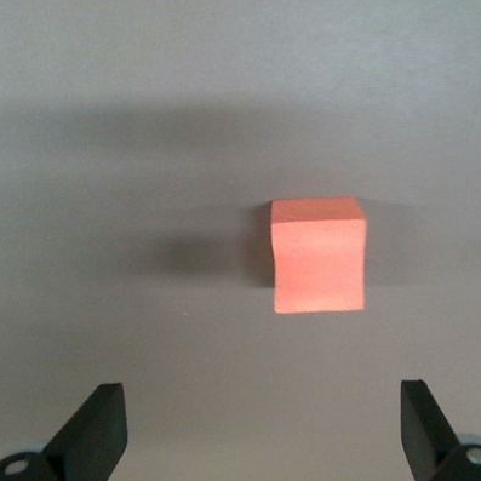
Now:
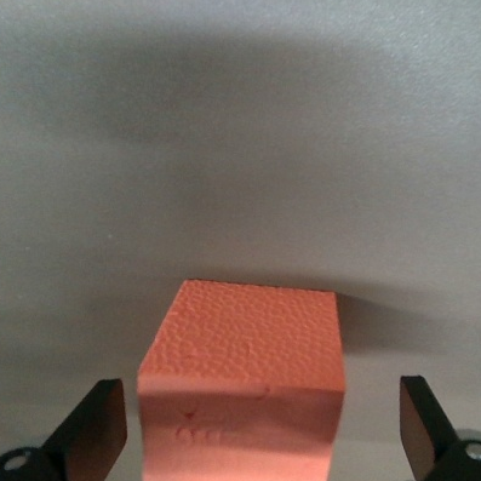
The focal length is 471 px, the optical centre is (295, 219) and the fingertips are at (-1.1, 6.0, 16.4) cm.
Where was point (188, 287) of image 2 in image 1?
[275, 204]
